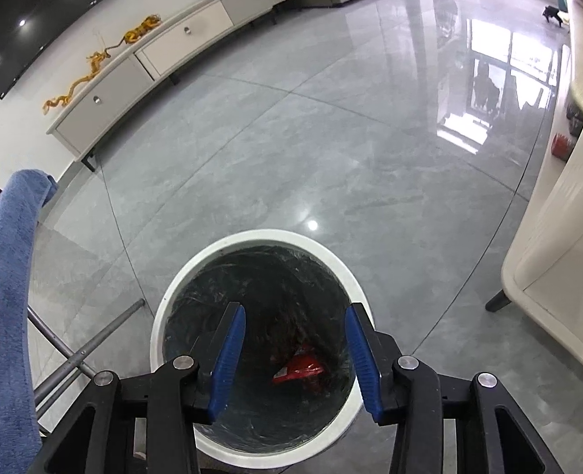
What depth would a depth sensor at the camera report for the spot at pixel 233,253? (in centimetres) 30.9
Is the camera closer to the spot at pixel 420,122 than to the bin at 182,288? nope
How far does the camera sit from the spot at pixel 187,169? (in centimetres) 86.6
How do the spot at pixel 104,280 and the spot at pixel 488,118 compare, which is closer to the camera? spot at pixel 488,118
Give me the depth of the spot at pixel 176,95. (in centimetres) 129.8
